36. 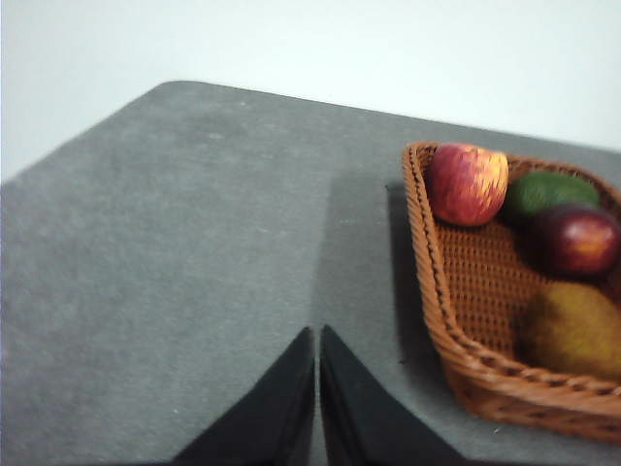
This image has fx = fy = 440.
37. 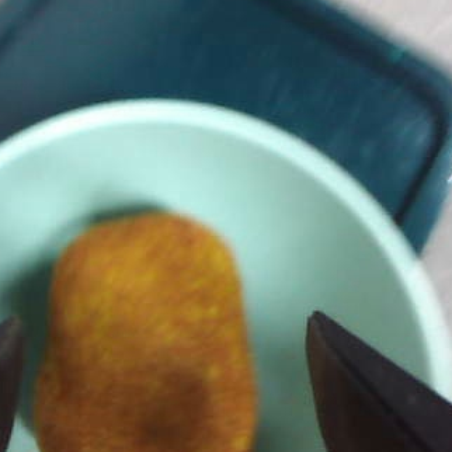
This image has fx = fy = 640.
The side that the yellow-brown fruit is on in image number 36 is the right.
